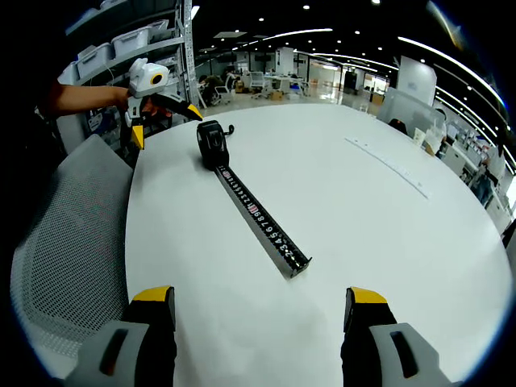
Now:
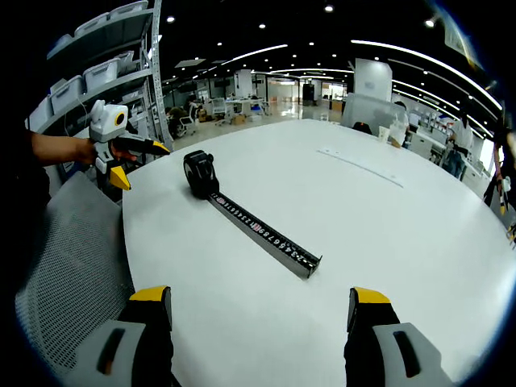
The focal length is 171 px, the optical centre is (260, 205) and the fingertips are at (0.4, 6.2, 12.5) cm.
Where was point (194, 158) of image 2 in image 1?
[206, 127]
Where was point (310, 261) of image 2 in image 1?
[298, 260]
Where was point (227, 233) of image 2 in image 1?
[226, 210]
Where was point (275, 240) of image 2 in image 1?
[268, 227]
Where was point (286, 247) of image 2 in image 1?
[277, 237]
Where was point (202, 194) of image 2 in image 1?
[210, 165]
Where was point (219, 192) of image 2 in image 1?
[228, 165]
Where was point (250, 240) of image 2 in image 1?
[244, 222]
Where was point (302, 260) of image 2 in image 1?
[290, 257]
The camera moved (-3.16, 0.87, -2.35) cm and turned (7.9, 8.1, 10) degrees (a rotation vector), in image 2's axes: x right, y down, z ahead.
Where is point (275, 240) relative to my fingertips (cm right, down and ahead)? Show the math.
Same point in image 1: (268, 227)
Lens distortion: small
Corrected for the turn = (268, 227) rotated by (-7.9, -8.1, -10) degrees = (250, 252)
Shift in x = 250 - 275 = -25 px
Pixels from centre = 250 - 260 = -10 px
Depth = (focal length × move right - pixels from centre × move ahead) / shift = (171 × (-3.16) - (-10) × (-2.35)) / (-25) = (-540.36 - 23.5) / (-25) = -563.86 / (-25) = 22.6 cm
Right of the camera = (x - centre x) × depth / focal length = (275 - 260) × 22.6 / 171 = 2.0 cm
Down from the camera = (y - centre y) × depth / focal length = (240 - 205) × 22.6 / 171 = 4.6 cm
From the fingertips = (right, down, depth) - fingertips = (2.0, 4.6, 22.6) - (0.4, 6.2, 12.5) = (1.6, -1.6, 10.1) cm
Between the fingers? no
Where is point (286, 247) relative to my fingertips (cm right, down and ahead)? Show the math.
Same point in image 1: (277, 237)
Lens distortion: small
Corrected for the turn = (277, 237) rotated by (-7.9, -8.1, -10) degrees = (261, 260)
Shift in x = 261 - 286 = -25 px
Pixels from centre = 261 - 260 = 1 px
Depth = (focal length × move right - pixels from centre × move ahead) / shift = (171 × (-3.16) - 1 × (-2.35)) / (-25) = (-540.36 - (-2.35)) / (-25) = -538.01 / (-25) = 21.5 cm
Right of the camera ≈ 3.4 cm
Down from the camera ≈ 5.4 cm
From the fingertips = (right, down, depth) - fingertips = (3.4, 5.4, 21.5) - (0.4, 6.2, 12.5) = (3.0, -0.8, 9.0) cm
Between the fingers? no
